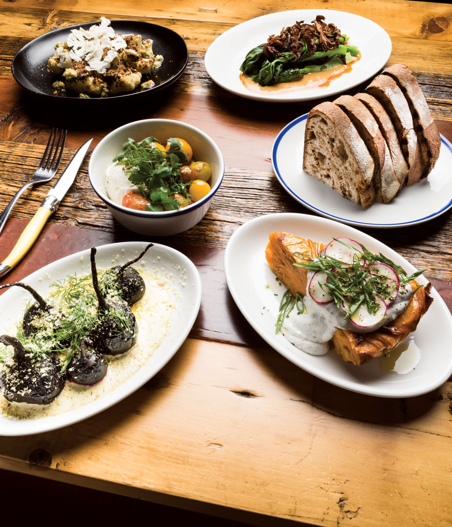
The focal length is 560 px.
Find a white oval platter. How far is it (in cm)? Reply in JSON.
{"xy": [272, 25], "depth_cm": 82.0}
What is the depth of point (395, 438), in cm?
47.5
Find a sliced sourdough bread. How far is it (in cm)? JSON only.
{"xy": [417, 116], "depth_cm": 61.6}
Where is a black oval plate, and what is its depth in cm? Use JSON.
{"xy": [44, 77], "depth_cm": 73.3}
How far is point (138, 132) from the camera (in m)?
0.617
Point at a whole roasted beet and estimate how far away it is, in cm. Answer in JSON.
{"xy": [111, 321], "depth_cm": 48.1}
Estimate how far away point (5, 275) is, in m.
0.564
